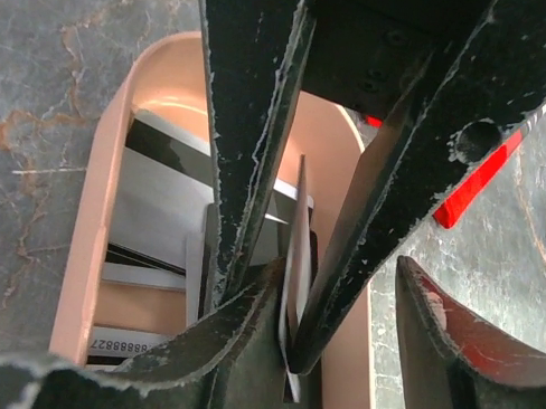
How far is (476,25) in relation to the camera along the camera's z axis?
0.070 meters

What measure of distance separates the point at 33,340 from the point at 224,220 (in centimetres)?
9.2

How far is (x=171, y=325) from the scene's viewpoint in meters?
0.179

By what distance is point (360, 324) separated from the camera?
182mm

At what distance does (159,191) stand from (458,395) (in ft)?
0.485

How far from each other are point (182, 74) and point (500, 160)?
0.830ft

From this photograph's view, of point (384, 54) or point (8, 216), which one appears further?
point (8, 216)

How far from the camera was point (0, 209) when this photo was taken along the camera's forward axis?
0.551 ft

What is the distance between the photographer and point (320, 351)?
0.120 meters

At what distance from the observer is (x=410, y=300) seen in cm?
10.2

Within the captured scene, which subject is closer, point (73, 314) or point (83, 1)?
point (73, 314)

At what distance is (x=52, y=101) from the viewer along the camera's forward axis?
0.188m

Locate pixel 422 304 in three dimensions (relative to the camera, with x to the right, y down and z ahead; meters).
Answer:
(0.031, 0.021, 0.097)

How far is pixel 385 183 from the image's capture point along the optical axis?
0.095 metres

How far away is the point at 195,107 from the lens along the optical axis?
21.0 cm

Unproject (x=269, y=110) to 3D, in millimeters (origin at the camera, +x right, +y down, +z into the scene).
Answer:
(0, -18, 92)

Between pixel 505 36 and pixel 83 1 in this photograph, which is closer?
pixel 505 36

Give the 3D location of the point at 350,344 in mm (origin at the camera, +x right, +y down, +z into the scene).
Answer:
(30, 54, 184)

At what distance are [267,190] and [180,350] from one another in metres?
0.037

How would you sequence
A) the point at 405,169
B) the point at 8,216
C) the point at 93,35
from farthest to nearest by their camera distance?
the point at 93,35 → the point at 8,216 → the point at 405,169

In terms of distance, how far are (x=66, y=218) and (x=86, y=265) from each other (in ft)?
0.144

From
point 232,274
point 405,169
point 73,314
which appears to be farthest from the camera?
point 73,314

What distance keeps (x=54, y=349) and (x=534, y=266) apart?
326mm
